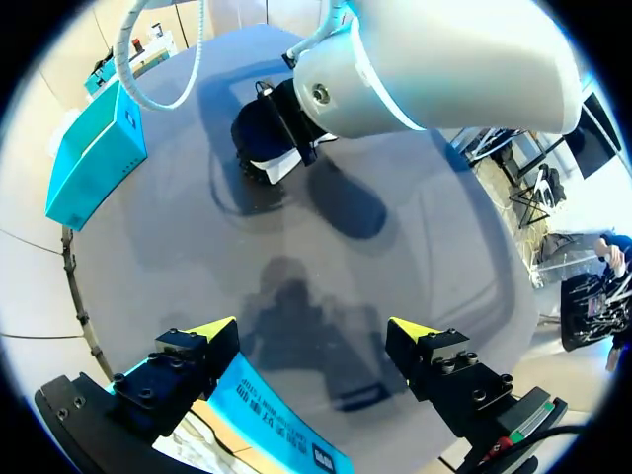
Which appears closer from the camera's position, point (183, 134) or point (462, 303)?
point (462, 303)

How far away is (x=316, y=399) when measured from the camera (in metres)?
0.265

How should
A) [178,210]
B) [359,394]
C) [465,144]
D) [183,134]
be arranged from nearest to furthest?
1. [359,394]
2. [178,210]
3. [183,134]
4. [465,144]

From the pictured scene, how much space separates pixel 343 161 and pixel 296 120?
196mm

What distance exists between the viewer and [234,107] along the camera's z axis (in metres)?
0.385

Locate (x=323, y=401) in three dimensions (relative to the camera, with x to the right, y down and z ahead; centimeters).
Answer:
(1.5, 25.7, 26.4)

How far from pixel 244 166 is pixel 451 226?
412mm

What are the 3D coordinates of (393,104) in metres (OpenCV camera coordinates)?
(0.053, -0.092, 0.111)

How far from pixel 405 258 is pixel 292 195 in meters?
0.218

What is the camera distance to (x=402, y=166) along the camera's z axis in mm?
377

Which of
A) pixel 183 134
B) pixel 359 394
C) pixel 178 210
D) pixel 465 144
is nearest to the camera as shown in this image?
pixel 359 394

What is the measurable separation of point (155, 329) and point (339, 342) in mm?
318

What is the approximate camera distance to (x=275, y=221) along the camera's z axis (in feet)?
1.074

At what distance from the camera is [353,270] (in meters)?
0.320

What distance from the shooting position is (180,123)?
1.202 ft

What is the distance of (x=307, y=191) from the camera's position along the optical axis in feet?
1.132

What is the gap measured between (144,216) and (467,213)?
2.215ft

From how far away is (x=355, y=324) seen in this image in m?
0.300

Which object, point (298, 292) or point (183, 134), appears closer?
point (298, 292)

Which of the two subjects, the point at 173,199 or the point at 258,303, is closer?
the point at 258,303

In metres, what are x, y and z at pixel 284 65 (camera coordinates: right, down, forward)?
(-0.084, -0.512, 0.442)

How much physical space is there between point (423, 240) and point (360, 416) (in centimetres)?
33.5

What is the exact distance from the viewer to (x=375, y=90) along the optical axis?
10.4cm
